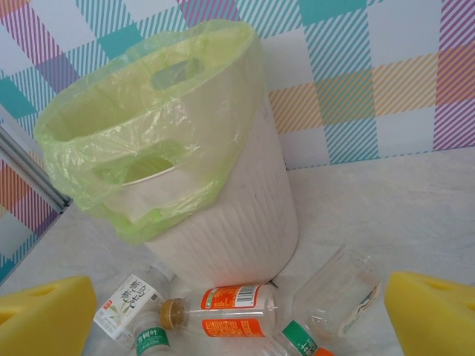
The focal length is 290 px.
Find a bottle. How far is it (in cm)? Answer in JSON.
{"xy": [225, 311], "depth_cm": 34.4}
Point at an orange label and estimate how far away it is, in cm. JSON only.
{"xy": [221, 328], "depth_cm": 34.5}
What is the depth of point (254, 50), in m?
0.285
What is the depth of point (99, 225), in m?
0.685
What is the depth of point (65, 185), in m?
0.254
